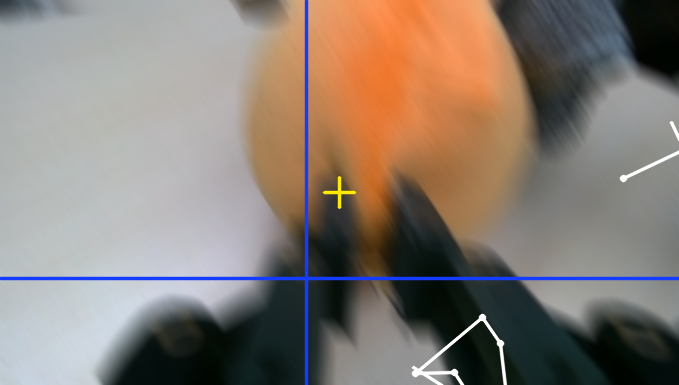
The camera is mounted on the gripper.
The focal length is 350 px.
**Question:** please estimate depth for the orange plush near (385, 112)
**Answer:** Approximately 97 mm

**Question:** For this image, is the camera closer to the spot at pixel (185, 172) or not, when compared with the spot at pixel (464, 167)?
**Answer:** Nope

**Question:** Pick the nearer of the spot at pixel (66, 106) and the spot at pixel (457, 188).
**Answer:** The spot at pixel (457, 188)

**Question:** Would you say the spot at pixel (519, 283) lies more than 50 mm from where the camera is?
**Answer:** Yep

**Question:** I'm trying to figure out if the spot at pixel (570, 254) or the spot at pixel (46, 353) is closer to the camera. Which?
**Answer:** The spot at pixel (46, 353)

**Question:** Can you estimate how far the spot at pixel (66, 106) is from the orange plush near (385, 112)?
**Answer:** Approximately 240 mm

